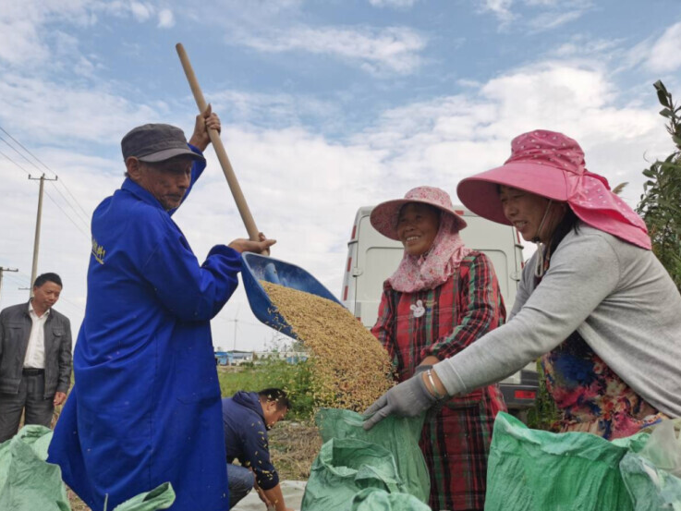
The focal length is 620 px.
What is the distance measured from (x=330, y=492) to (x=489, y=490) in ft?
1.28

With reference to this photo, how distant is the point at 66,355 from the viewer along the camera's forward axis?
208 inches

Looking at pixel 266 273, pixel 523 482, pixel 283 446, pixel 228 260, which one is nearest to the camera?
pixel 523 482

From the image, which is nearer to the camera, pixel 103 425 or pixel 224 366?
pixel 103 425

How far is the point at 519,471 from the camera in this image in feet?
4.49

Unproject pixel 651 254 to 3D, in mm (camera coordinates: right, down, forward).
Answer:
(802, -2, 1602)

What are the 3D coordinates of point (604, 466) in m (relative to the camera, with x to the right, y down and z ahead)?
(0.56, 0.45, 1.32)

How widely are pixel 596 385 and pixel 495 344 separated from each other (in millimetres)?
289

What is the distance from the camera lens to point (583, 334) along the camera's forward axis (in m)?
1.58

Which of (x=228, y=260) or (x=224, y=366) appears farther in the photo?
(x=224, y=366)

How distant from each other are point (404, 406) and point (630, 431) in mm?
561

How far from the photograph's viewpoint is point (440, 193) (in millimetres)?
2339

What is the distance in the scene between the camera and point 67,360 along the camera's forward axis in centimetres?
526

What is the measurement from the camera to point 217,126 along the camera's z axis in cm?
264

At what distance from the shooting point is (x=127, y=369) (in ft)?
5.53

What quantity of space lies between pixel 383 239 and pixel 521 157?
397 cm

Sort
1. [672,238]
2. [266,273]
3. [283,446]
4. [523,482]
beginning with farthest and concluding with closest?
[283,446], [672,238], [266,273], [523,482]

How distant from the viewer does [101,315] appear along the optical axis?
176cm

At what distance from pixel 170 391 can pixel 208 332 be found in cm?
23

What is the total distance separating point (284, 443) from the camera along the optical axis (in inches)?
237

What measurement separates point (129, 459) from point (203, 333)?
40cm

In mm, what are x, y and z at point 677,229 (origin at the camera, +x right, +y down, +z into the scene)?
(2271, -174, 4189)

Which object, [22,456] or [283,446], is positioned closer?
[22,456]
